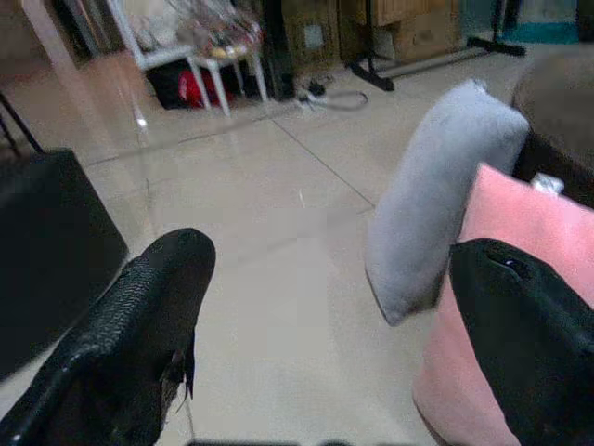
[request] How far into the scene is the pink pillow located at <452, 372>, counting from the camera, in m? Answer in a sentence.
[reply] It's roughly 0.498 meters from the lens.
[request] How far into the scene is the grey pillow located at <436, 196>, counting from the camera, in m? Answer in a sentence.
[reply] It's roughly 0.595 meters from the lens.
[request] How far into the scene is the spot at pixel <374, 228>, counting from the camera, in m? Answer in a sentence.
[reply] It's roughly 0.771 meters from the lens.
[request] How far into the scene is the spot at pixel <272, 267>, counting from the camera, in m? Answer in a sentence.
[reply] It's roughly 0.918 meters from the lens.
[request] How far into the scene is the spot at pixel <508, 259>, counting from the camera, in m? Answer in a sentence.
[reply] It's roughly 0.080 meters from the lens.
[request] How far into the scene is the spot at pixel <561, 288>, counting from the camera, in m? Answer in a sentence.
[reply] It's roughly 0.069 meters from the lens.
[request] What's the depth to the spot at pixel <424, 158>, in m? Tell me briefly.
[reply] Approximately 0.643 meters.
